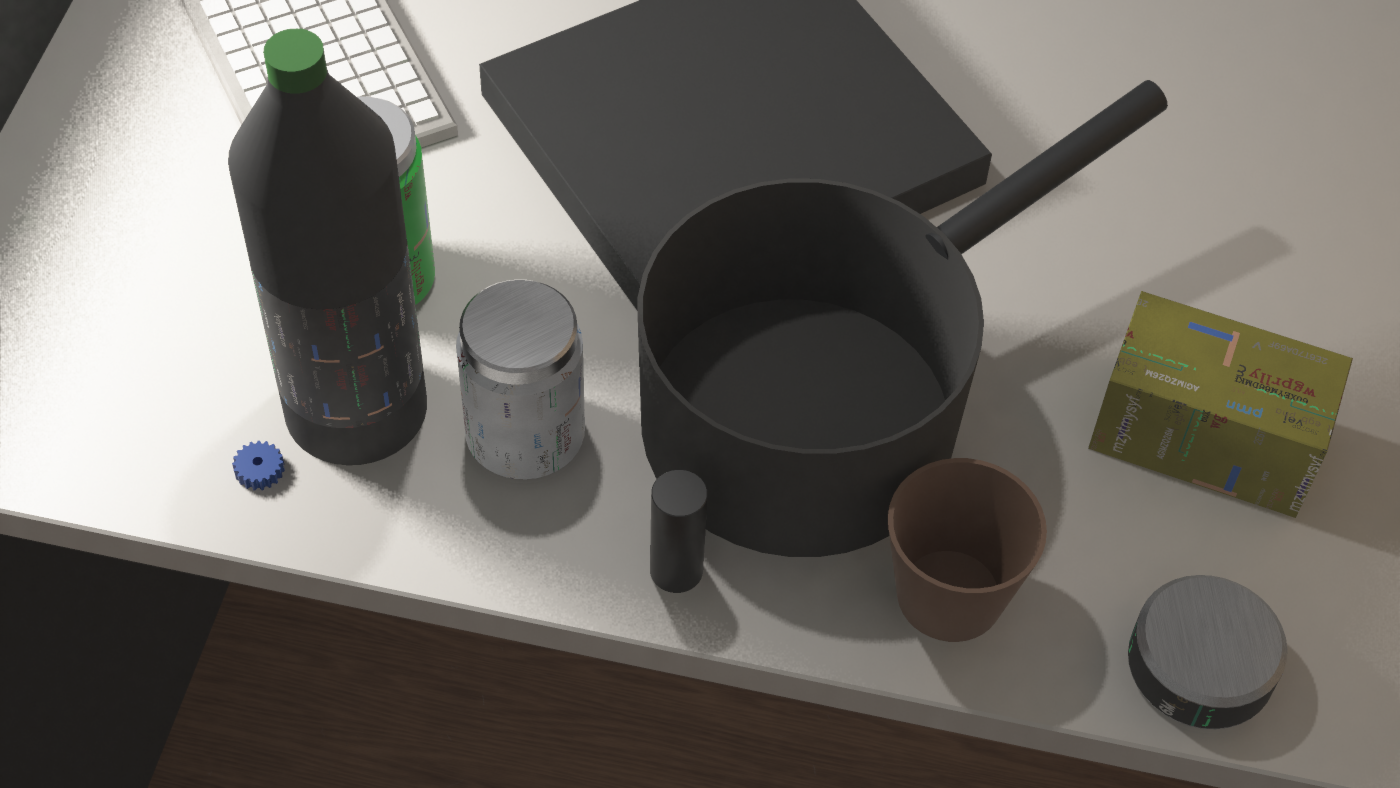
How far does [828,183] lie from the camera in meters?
1.301

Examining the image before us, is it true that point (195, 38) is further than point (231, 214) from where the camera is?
Yes

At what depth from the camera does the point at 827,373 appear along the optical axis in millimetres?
1357

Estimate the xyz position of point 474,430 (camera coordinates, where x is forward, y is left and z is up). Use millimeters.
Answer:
(1282, 134, -22)

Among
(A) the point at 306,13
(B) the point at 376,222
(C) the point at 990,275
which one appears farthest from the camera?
(A) the point at 306,13

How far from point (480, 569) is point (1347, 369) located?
527mm

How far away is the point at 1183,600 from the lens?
123.3 centimetres

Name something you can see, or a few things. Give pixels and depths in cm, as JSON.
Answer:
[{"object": "bottle", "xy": [329, 258], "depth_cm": 115.1}, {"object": "cylinder", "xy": [678, 530], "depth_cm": 120.9}]

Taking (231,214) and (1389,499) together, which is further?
(231,214)

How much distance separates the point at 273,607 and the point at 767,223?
0.996 m

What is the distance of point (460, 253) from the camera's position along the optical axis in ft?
4.623

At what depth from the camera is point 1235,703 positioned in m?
1.199

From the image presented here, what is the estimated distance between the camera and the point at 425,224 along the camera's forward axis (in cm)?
133.7

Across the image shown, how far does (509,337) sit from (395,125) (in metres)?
0.158

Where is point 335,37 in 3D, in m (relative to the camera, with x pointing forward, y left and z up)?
(1.499, 0.253, 0.247)

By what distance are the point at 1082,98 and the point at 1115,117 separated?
20.3 cm

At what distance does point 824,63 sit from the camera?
1473 mm

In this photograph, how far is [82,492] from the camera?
1294 mm
